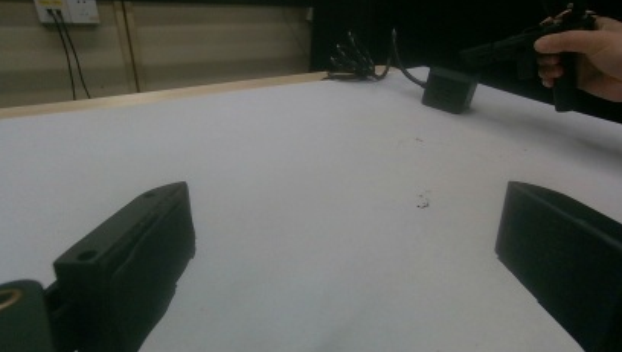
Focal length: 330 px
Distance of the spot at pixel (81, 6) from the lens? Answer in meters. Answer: It's 1.120 m away.
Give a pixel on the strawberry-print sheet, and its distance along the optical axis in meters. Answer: This photo doesn't show any strawberry-print sheet.
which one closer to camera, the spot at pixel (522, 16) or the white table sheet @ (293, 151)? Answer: The nearer one is the white table sheet @ (293, 151).
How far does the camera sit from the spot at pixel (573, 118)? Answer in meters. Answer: I'd estimate 0.488 m.
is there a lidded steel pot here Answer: no
